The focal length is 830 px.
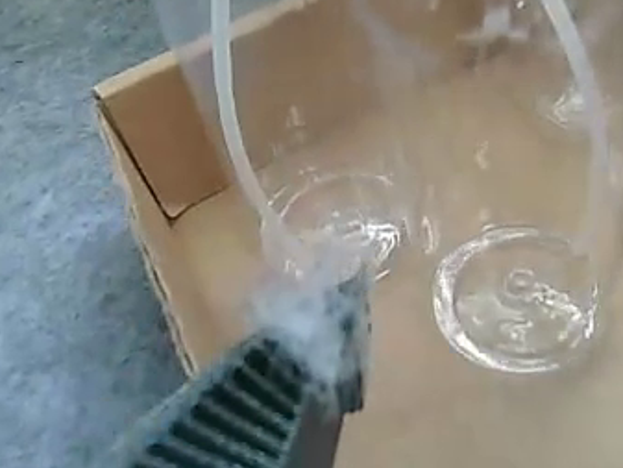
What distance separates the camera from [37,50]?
28.5 centimetres

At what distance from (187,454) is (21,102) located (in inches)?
7.82

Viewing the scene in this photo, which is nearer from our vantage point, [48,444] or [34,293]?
[48,444]

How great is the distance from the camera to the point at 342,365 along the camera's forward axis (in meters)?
0.111

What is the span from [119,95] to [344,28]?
2.11 inches

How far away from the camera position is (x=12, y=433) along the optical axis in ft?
0.627

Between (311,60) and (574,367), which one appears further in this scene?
(311,60)

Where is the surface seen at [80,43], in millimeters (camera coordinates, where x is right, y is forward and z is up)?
(-76, 282, 63)

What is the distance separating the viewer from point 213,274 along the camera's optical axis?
8.01 inches

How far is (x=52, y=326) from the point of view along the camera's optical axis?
0.207 metres

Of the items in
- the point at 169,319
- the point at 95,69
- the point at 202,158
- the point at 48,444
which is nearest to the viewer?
the point at 169,319

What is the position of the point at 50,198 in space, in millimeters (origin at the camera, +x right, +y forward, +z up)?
(-71, 236, 10)

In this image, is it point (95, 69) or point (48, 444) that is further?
point (95, 69)

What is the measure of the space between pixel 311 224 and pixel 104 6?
13.8 centimetres

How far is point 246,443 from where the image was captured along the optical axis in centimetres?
10.0

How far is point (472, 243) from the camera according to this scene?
0.192 m

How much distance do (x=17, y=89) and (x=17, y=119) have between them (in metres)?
0.015

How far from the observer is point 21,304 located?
0.214m

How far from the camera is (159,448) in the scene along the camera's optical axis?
0.096 meters

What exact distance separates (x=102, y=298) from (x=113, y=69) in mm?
91

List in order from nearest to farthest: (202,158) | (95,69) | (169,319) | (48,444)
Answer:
(169,319)
(48,444)
(202,158)
(95,69)

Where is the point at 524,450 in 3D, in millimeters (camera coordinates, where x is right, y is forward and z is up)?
(41, 160, -41)

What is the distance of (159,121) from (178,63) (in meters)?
0.017
